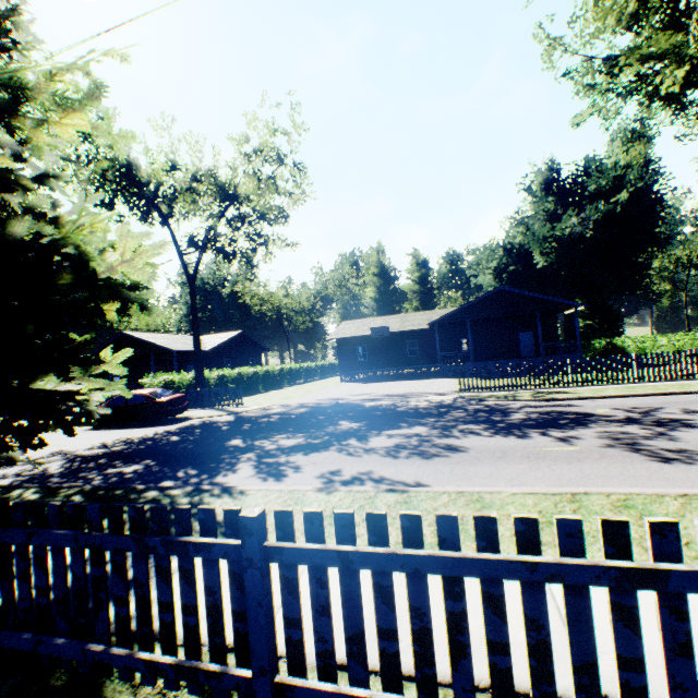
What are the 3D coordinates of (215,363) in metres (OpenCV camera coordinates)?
(-13.83, 1.52, 36.12)

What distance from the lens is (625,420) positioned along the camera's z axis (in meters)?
8.83

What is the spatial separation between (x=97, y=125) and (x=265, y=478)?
599 cm

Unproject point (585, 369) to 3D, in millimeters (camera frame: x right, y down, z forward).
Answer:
(10555, 902, 15602)

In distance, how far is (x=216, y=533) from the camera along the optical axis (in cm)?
229

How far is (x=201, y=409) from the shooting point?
20.6 meters

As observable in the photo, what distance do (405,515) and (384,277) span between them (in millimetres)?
68539

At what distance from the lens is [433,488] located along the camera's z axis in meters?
5.35

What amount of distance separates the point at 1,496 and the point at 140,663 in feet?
23.8

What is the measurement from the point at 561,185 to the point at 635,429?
42998 mm

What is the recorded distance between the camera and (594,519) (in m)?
3.98

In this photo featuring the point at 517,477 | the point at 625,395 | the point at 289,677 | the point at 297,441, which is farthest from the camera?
the point at 625,395

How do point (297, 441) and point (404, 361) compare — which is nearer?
point (297, 441)

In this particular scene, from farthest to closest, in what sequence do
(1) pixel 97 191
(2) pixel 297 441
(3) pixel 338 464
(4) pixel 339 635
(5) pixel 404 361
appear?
1. (5) pixel 404 361
2. (1) pixel 97 191
3. (2) pixel 297 441
4. (3) pixel 338 464
5. (4) pixel 339 635

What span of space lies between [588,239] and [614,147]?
27.7 feet

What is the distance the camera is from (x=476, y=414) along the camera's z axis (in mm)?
11344

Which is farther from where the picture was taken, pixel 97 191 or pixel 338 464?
pixel 97 191

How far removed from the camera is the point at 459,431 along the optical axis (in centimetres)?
930

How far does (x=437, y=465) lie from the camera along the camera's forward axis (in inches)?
266

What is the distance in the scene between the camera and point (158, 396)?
17.0m

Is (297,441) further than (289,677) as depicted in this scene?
Yes

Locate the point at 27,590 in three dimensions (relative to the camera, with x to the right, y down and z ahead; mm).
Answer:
(-2513, 1890, 2730)

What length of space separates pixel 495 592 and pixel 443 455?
5.75 m
